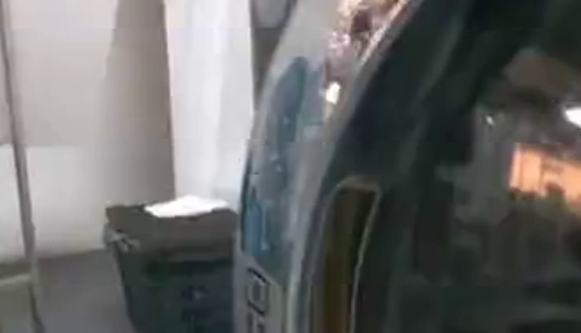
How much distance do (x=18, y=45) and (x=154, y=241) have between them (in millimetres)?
574

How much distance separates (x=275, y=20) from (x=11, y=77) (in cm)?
112.2

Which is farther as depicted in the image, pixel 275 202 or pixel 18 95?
pixel 18 95

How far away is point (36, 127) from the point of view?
1.417 meters

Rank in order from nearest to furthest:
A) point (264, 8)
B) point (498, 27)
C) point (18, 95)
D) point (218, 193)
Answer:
point (498, 27), point (264, 8), point (18, 95), point (218, 193)

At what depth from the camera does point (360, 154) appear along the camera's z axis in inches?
11.19

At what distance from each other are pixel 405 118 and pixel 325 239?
71 millimetres

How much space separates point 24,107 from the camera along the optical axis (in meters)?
1.380

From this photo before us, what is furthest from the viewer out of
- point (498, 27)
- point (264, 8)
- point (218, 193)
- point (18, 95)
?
point (218, 193)

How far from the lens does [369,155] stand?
0.935 feet

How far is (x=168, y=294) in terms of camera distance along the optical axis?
1.540m

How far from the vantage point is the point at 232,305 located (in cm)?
164.7

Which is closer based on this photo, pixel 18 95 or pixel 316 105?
pixel 316 105

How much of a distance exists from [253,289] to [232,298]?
1.344 m

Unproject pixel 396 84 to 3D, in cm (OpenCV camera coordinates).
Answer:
(4.6, -3.5, 26.9)

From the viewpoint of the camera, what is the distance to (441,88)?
27.3 centimetres

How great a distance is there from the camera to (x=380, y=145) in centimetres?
28.3

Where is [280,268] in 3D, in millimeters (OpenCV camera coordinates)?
(-6, 55, 316)

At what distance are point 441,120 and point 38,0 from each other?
4.336 ft

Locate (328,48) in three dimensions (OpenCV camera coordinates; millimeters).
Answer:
(17, -54, 286)

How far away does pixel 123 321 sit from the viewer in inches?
79.37

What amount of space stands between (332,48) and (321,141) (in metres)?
0.043
